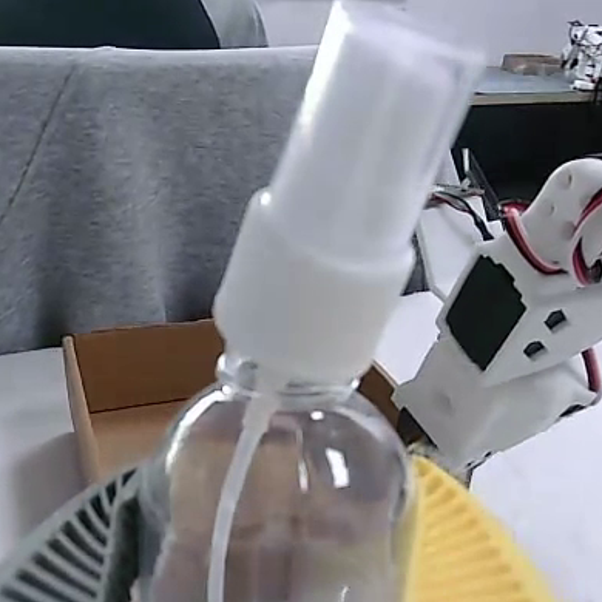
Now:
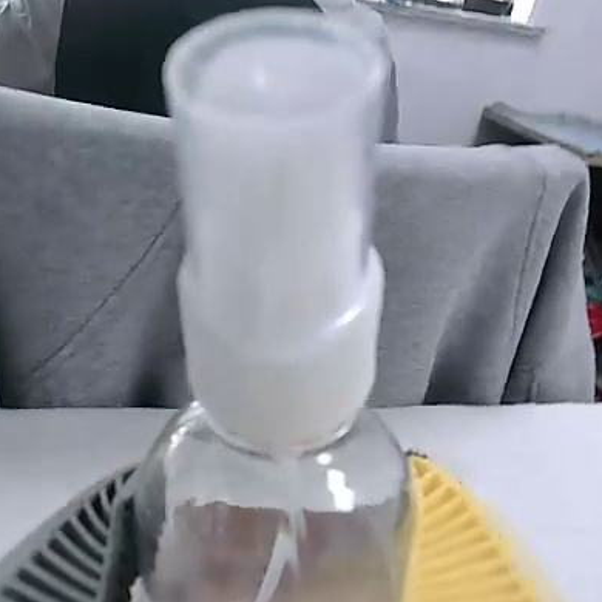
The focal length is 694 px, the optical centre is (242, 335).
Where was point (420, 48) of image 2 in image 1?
[292, 19]
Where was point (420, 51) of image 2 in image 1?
[293, 22]
